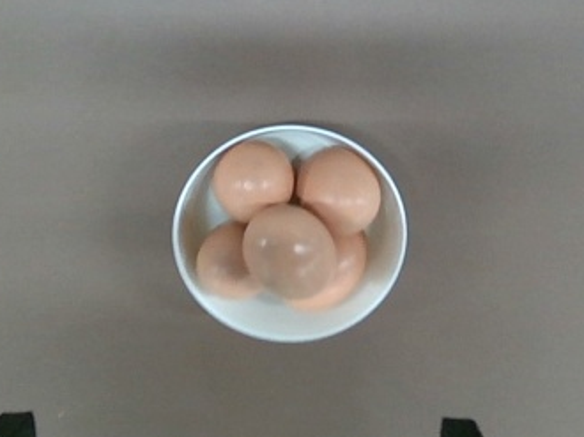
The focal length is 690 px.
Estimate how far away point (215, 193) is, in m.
0.371
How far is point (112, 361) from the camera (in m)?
0.427
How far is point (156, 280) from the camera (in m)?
0.410
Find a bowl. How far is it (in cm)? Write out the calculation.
Position in the image: (262, 317)
Opposite edges: (172, 233), (406, 233)
Size in the image = 406 − 172 = 234 px
Physical size ≈ 12.2 cm
Distance = focal length × physical size / size in the image = 690 × 12.2 / 234 = 36.0 cm
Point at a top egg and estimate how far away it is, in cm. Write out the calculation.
Position in the image: (252, 181)
Opposite edges: (216, 196), (289, 159)
Size in the image = √((289 − 216)² + (196 − 159)²) = 82 px
Physical size ≈ 4.1 cm
Distance = focal length × physical size / size in the image = 690 × 4.1 / 82 = 34.5 cm
